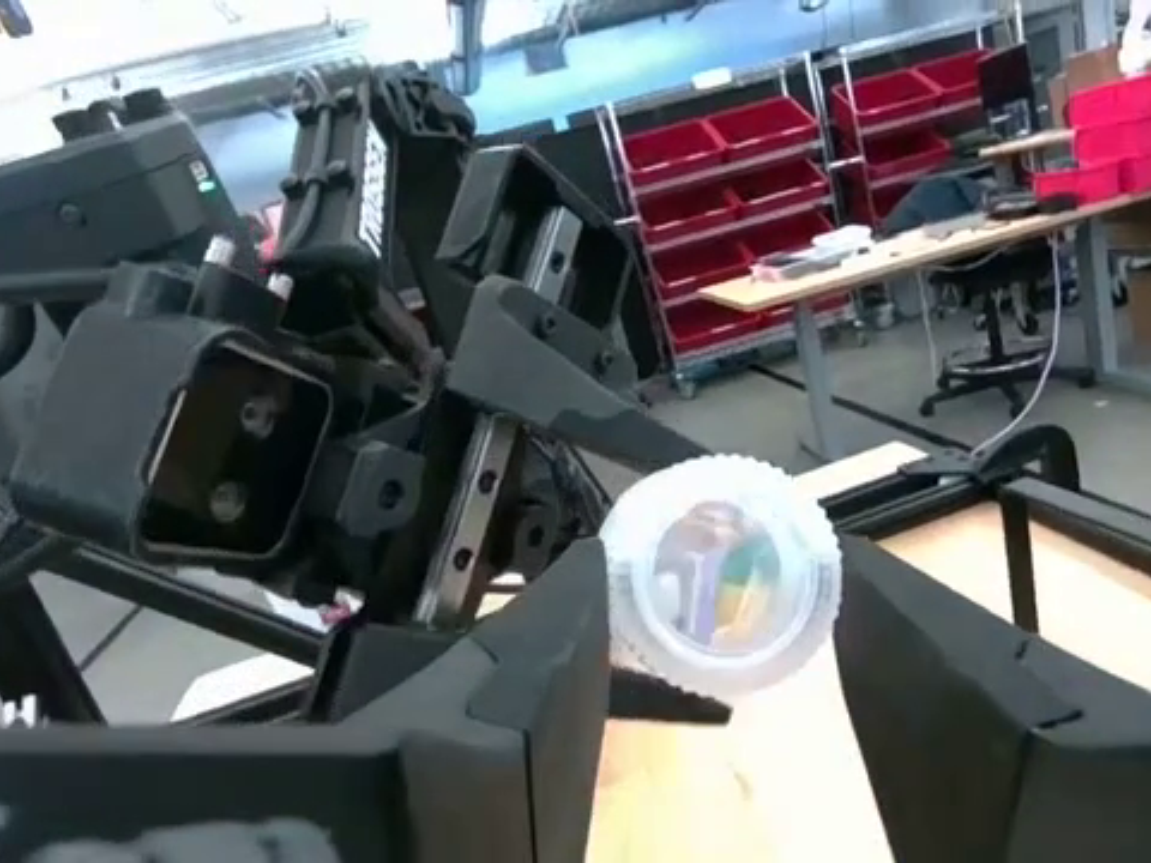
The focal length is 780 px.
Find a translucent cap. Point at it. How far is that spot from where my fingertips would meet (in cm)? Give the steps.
Where the fingertips would meet: pixel (718, 569), depth ≈ 10.9 cm
Translucent cap: pixel (715, 530), depth ≈ 10.4 cm
Ahead = object depth - fingertip depth = 10.4 - 10.9 = -0.5 cm
Right of the fingertips ≈ -0.1 cm
Down from the fingertips ≈ -0.6 cm
Distance = √(ahead² + right² + down²) = √((-0.5)² + (-0.1)² + (-0.6)²) = 0.8 cm
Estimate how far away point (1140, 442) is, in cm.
266.2
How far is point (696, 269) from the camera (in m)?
4.606
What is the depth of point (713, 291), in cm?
314.4
